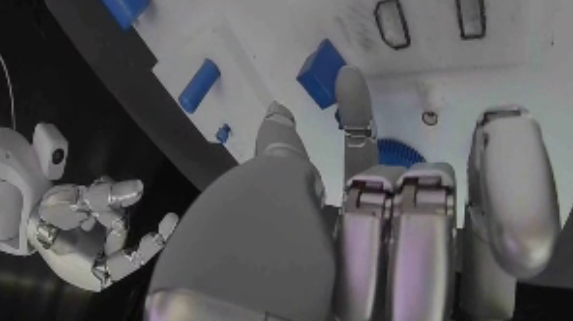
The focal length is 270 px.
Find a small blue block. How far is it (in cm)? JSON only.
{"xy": [320, 72], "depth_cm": 13.0}
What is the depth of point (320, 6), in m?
0.126
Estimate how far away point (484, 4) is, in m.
0.092
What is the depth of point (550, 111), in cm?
11.2
